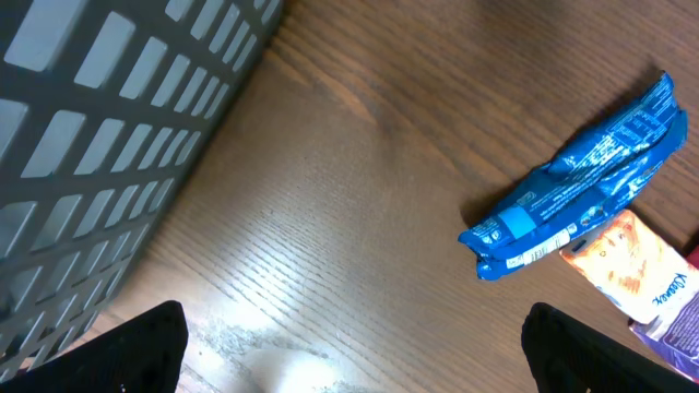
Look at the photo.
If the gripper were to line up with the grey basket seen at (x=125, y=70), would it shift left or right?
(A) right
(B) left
B
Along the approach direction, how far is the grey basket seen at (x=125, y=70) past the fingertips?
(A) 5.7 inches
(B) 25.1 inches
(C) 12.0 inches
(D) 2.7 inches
D
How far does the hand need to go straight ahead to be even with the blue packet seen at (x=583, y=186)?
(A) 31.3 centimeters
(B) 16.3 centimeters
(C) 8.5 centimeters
B
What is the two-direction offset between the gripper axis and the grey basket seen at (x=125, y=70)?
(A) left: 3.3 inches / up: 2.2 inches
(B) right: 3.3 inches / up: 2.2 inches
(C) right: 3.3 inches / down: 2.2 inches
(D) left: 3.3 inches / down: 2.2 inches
A
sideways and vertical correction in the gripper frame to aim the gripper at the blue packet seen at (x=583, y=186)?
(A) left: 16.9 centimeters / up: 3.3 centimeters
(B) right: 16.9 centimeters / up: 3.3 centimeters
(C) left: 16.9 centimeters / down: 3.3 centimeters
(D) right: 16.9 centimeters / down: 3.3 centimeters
D
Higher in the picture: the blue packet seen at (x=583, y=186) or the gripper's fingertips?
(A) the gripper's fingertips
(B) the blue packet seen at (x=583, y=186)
B
